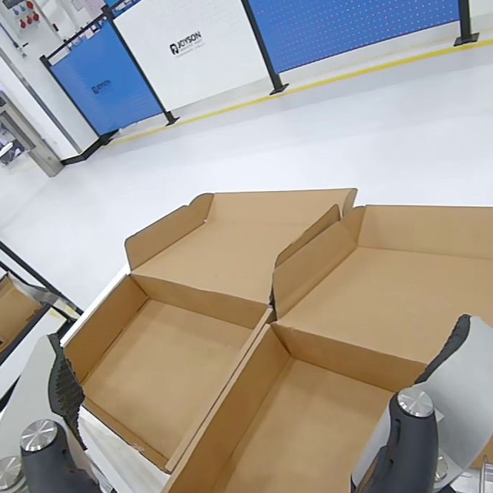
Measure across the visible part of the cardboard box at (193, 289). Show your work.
True span ~ 45.8 cm
Opposite edges: (104, 422), (258, 193)
Apparent span = sqrt((258 - 104)**2 + (422 - 193)**2) = 276 px
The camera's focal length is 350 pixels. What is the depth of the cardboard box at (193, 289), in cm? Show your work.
Depth = focal length * true span / apparent span = 350 * 45.8 / 276 = 58.1 cm
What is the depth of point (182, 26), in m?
2.949
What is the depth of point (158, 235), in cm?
64.1
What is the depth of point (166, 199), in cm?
247.9
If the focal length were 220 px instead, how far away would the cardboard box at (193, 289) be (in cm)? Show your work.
Depth = focal length * true span / apparent span = 220 * 45.8 / 276 = 36.5 cm
